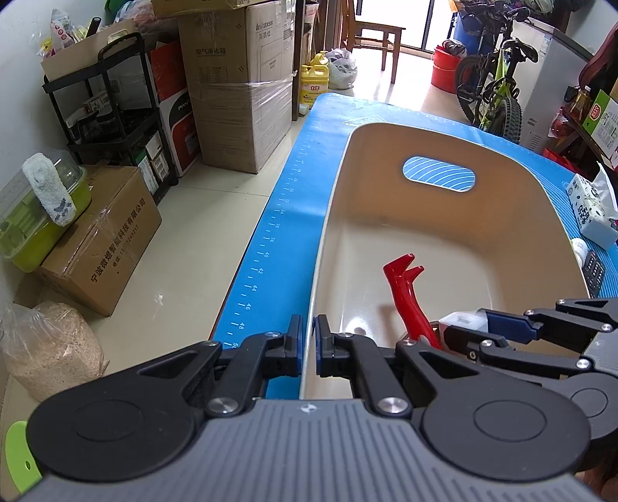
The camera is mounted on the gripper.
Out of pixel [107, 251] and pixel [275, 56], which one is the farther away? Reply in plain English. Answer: Pixel [275, 56] sits farther back.
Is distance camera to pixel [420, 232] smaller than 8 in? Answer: no
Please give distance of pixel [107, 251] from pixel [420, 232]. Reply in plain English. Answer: ~29.6 in
